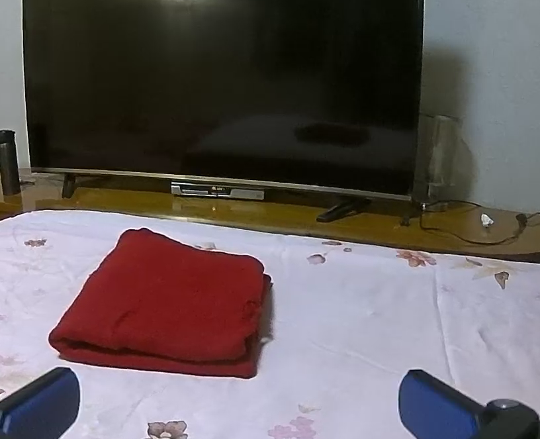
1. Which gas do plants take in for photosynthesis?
Carbon dioxide
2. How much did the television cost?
The photo doesn't show what the television cost.
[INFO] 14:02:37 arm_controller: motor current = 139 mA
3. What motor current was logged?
The logged motor current was 139 mA.
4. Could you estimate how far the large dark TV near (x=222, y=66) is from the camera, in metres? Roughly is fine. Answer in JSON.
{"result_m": 1.2}
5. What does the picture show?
A folded piece of cloth lies on a pale floral-patterned sheet in front of a large television, with parts of a gripper at the bottom edge.
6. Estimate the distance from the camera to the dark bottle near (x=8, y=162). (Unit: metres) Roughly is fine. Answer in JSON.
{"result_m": 1.3}
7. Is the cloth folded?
Yes, the cloth is folded.
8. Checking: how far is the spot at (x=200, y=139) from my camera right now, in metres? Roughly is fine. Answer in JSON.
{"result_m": 1.3}
